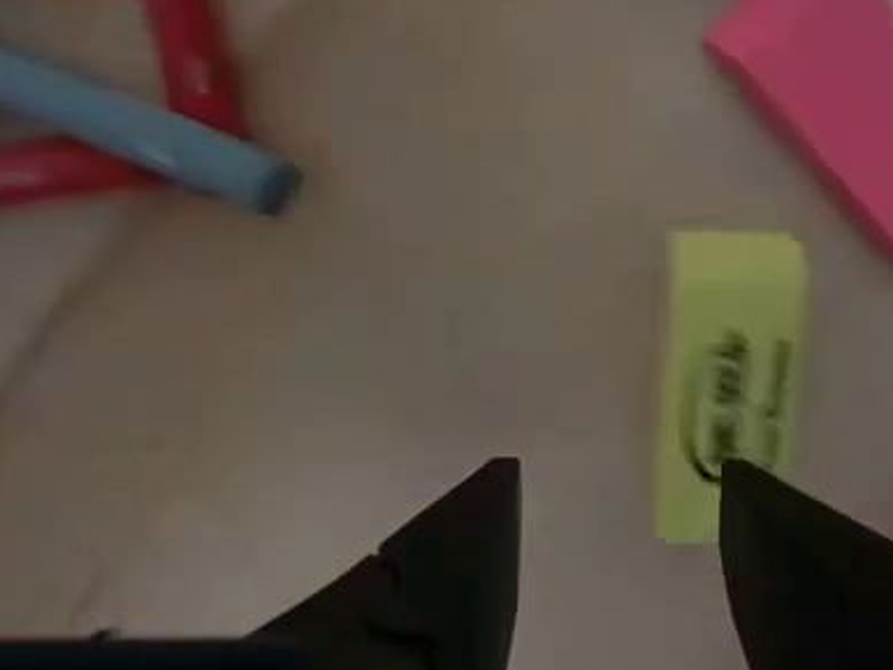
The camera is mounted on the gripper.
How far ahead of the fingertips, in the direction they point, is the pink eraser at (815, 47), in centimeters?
1.7 cm
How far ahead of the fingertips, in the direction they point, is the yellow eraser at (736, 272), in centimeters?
1.6 cm
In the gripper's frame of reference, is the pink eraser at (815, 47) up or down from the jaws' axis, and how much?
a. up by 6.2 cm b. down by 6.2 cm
a. up by 6.2 cm
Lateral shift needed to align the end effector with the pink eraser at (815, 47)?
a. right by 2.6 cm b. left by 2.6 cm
a. right by 2.6 cm
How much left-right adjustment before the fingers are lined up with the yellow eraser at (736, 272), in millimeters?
Right by 17 mm
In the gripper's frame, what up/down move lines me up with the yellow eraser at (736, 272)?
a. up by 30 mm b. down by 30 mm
a. up by 30 mm
